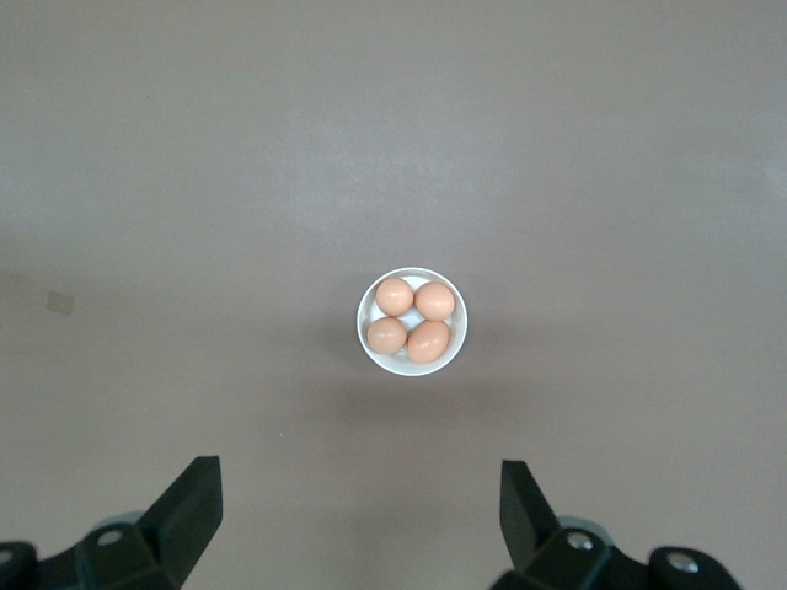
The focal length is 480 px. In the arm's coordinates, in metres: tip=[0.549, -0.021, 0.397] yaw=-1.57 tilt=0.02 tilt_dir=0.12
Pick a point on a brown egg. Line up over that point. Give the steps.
Brown egg: pixel (427, 343)
Spot straight below the gripper: (384, 322)
Gap right in the image ≈ 0.045 m
Gap up in the image ≈ -0.021 m
Image right, in the arm's axes = (cos(yaw), sin(yaw)) = (cos(-1.57), sin(-1.57)) = (0.001, -1.000)
Image up, in the arm's axes = (-sin(yaw), cos(yaw)) = (1.000, 0.001)
Move = gap right × image right + gap up × image up = 0.045 × (0.001, -1.000) + (-0.021) × (1.000, 0.001) = (-0.021, -0.045) m
New position = tip + move = (0.549, -0.021) + (-0.021, -0.045) = (0.528, -0.066) m
Length of the move = √((-0.021)² + (-0.045)²) = 0.050 m
Lined up already (within 0.02 m)? 0.050 ≥ 0.02, so no
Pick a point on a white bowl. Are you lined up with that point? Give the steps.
White bowl: pixel (397, 363)
Spot straight below the gripper: (384, 322)
Gap right in the image ≈ 0.014 m
Gap up in the image ≈ -0.046 m
Image right, in the arm's axes = (cos(yaw), sin(yaw)) = (cos(-1.57), sin(-1.57)) = (0.001, -1.000)
Image up, in the arm's axes = (-sin(yaw), cos(yaw)) = (1.000, 0.001)
Move = gap right × image right + gap up × image up = 0.014 × (0.001, -1.000) + (-0.046) × (1.000, 0.001) = (-0.046, -0.014) m
New position = tip + move = (0.549, -0.021) + (-0.046, -0.014) = (0.503, -0.035) m
Length of the move = √((-0.046)² + (-0.014)²) = 0.048 m
Lined up (within 0.02 m)? 0.048 ≥ 0.02, so no
